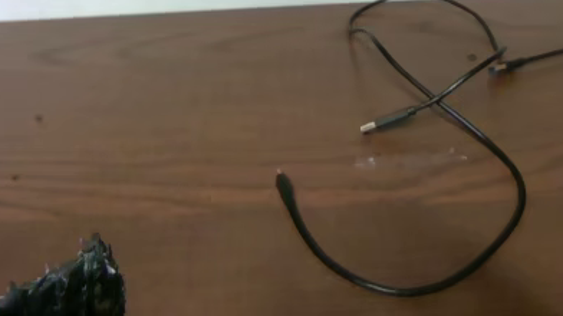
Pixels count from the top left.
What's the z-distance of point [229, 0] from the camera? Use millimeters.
581 millimeters
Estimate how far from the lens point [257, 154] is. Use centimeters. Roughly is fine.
37 centimeters
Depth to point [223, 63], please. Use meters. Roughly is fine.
0.49 meters
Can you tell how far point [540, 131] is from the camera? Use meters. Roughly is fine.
0.34 meters
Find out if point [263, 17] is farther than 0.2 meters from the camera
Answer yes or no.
Yes
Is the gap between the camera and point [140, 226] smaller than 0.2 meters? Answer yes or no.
No
